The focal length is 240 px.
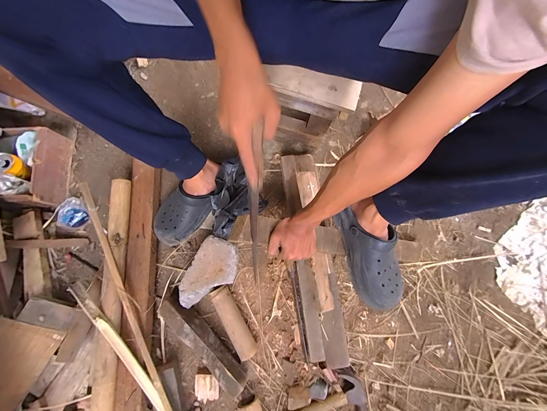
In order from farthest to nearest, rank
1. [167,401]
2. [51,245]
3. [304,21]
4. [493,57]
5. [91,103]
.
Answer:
[51,245] > [167,401] > [91,103] > [304,21] > [493,57]

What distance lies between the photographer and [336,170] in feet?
1.277

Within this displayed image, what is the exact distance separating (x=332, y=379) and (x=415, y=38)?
722mm

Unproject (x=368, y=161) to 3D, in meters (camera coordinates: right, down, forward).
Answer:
(0.132, -0.060, 0.330)

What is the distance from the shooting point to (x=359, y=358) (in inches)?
25.36

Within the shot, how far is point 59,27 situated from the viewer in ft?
1.020

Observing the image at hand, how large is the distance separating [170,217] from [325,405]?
63.3 centimetres

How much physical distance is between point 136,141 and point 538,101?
1.910 feet

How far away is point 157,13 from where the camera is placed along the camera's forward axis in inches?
12.68

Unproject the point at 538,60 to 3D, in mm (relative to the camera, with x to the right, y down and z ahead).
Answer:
(208, -113, 186)

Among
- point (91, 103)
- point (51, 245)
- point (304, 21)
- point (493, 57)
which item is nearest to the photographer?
point (493, 57)

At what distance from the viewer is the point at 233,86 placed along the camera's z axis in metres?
0.293

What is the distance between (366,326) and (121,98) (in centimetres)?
77.5

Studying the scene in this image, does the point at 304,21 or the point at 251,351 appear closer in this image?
the point at 304,21

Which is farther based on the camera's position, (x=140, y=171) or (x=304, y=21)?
(x=140, y=171)

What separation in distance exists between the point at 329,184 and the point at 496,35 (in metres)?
0.248

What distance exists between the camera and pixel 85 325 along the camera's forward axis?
1.823ft

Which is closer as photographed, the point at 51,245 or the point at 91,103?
the point at 91,103

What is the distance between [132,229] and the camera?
628mm

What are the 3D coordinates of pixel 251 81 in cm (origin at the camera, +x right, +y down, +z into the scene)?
(-2.8, -15.3, 29.3)

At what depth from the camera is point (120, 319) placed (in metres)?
0.569

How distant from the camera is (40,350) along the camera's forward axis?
0.568 metres

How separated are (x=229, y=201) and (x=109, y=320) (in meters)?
0.390
